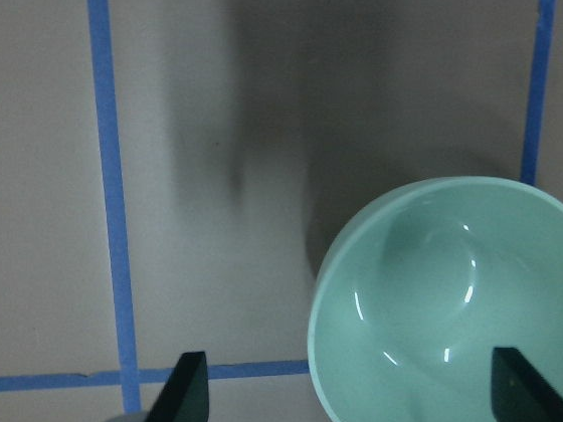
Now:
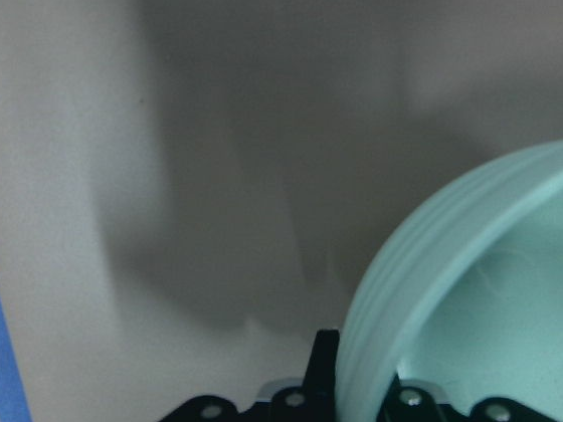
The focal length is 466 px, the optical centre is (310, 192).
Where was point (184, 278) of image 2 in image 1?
[229, 248]
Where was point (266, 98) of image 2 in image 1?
[287, 148]
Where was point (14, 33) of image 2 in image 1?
[155, 104]
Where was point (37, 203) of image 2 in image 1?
[153, 196]
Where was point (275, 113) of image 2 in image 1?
[292, 156]
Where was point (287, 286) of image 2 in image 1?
[289, 259]
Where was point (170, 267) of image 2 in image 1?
[222, 241]
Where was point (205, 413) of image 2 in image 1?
on the gripper
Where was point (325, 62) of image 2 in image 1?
[322, 130]
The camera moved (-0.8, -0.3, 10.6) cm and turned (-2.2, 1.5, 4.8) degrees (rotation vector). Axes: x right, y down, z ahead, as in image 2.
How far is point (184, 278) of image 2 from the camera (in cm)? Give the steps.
In image 1: (229, 248)
Lens distortion: small
Corrected for the turn = (229, 248) rotated by (2.2, -1.5, -4.8) degrees = (221, 237)
Parallax in y = 237 - 278 = -41 px
Pixels from centre = 237 - 192 = 45 px
Depth = (focal length * move down - pixels from centre * move ahead) / parallax = (466 * (-0.3) - 45 * 10.6) / (-41) = (-139.8 - 477) / (-41) = -616.8 / (-41) = 15.0 cm
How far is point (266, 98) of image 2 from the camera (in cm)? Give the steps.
In image 1: (287, 148)
Lens distortion: small
Corrected for the turn = (287, 148) rotated by (2.2, -1.5, -4.8) degrees = (270, 132)
Parallax in y = 132 - 98 = 34 px
Pixels from centre = 132 - 192 = -60 px
Depth = (focal length * move down - pixels from centre * move ahead) / parallax = (466 * (-0.3) - (-60) * 10.6) / 34 = (-139.8 - (-636)) / 34 = 496.2 / 34 = 14.6 cm
